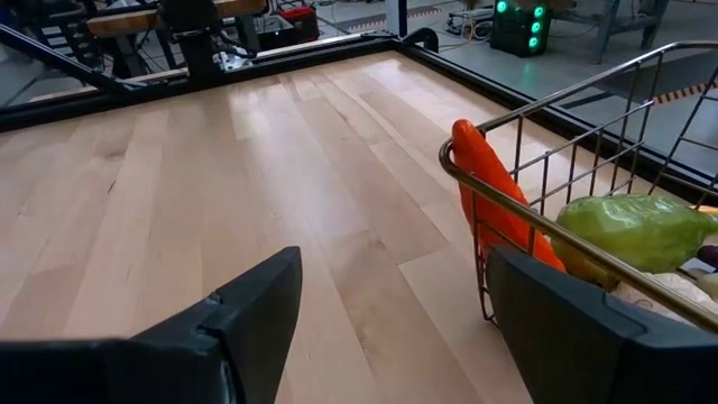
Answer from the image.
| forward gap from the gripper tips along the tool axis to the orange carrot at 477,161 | 5 centimeters. |
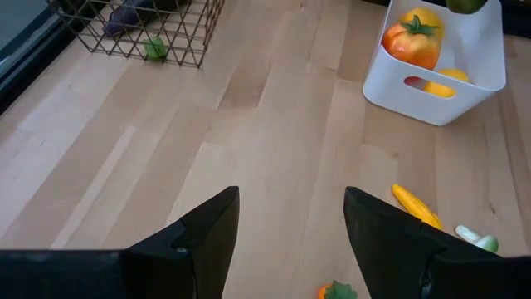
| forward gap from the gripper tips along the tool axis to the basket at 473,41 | 33 centimeters. |
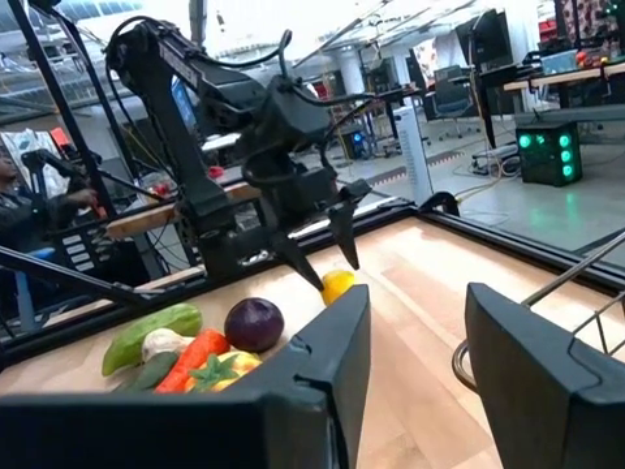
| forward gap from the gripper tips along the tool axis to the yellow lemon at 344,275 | 38 centimeters. |
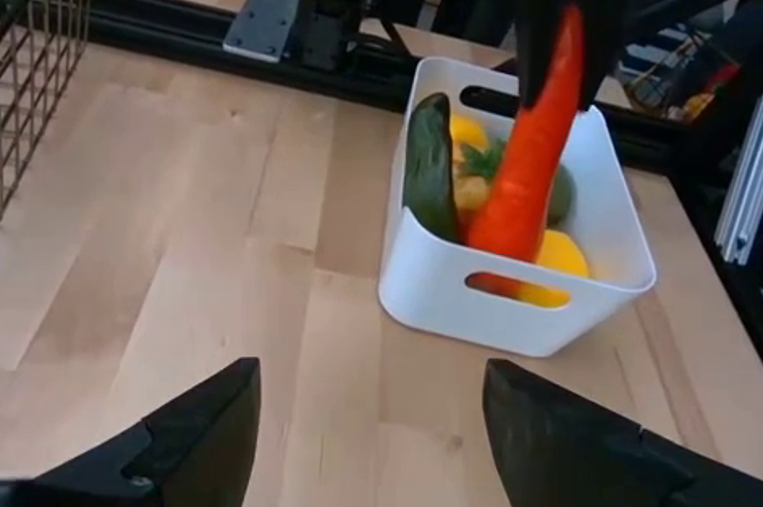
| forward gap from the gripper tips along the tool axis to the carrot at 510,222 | 17 centimeters. |
